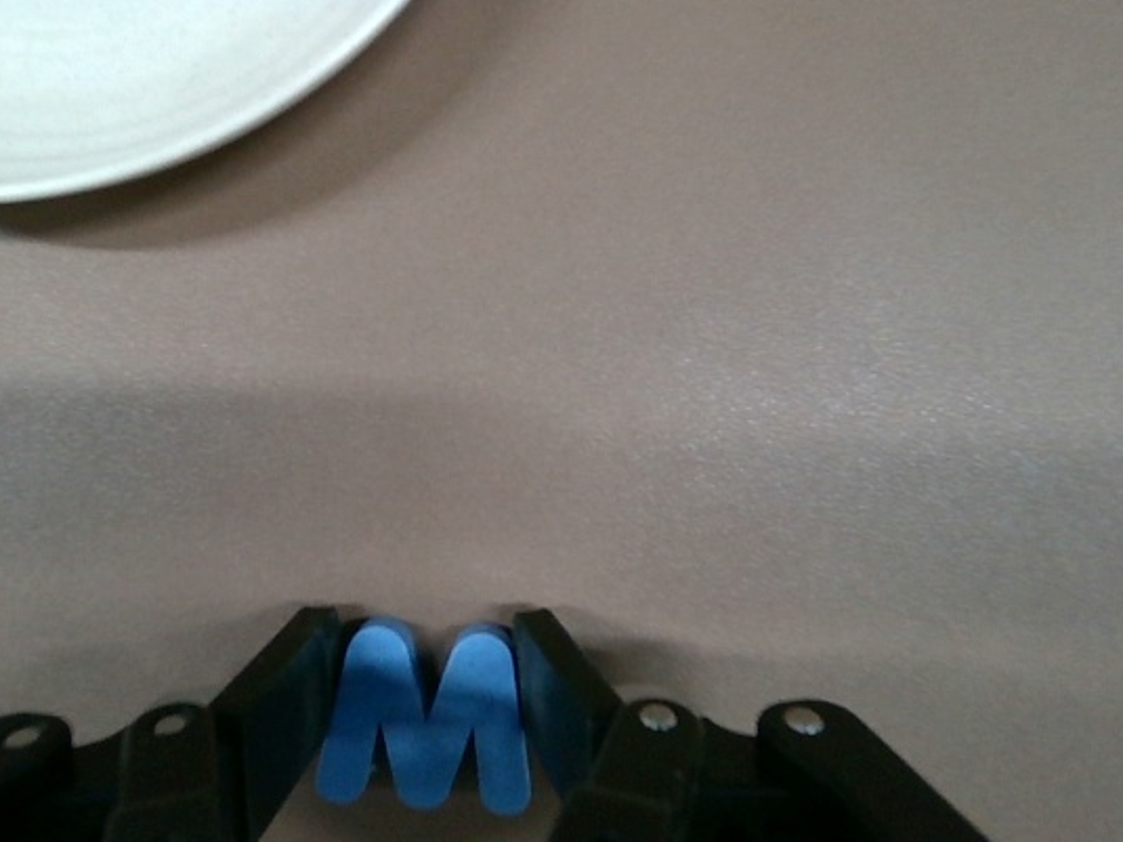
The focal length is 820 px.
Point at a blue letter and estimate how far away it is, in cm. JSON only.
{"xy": [380, 696], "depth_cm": 14.3}
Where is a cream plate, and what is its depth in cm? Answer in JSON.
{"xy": [49, 13], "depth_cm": 16.5}
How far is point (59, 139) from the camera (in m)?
0.157
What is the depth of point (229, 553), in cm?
15.6
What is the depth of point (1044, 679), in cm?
15.0
